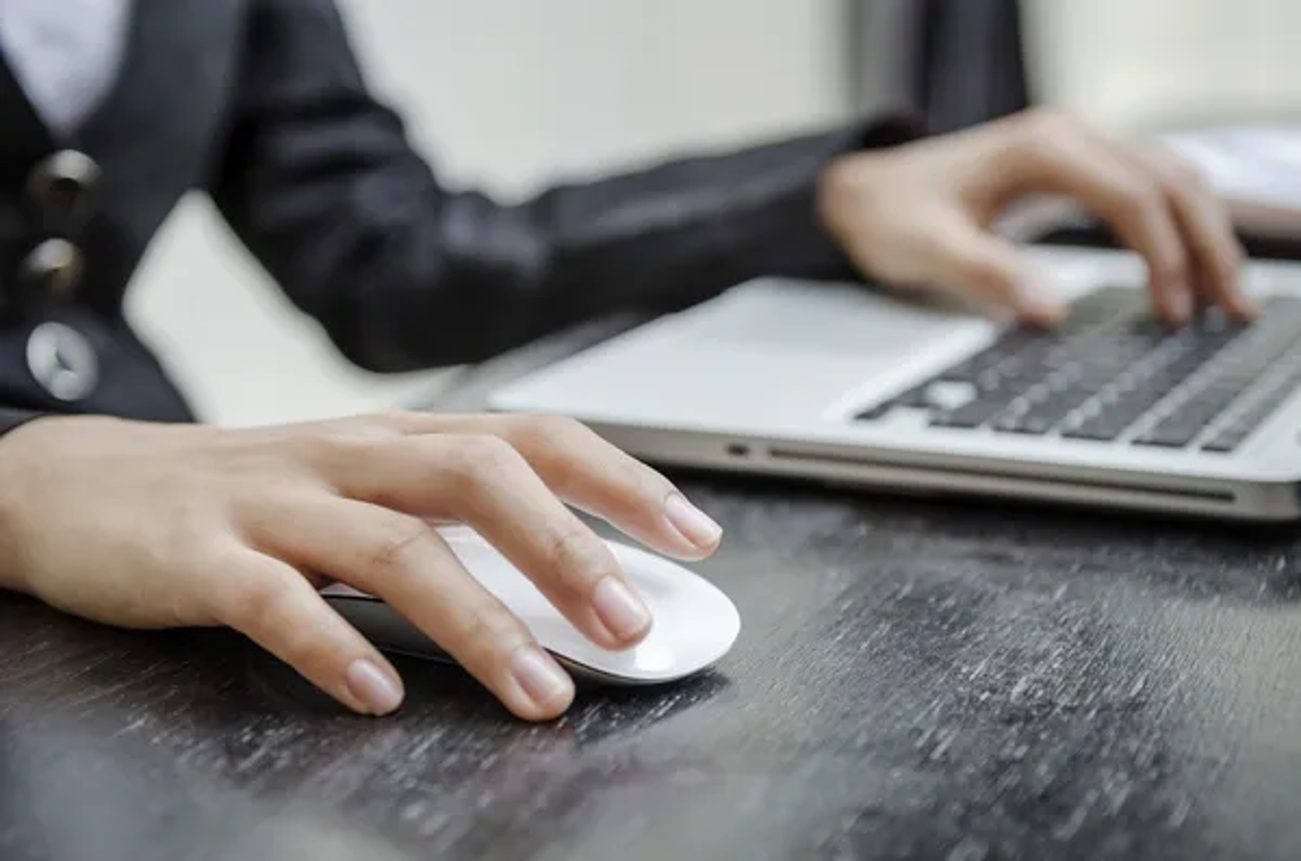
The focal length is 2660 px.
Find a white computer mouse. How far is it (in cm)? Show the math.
Pixel: (647, 662)
Opposite edges: (321, 593), (738, 627)
Size in the image = √((738 − 321)² + (627 − 593)²) = 418 px
Actual size ≈ 9.5 cm
Distance from the camera = focal length × actual size / size in the image = 2660 × 9.5 / 418 = 60.5 cm
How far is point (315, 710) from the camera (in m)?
0.59
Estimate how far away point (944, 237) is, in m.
0.86
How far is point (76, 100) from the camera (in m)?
0.80
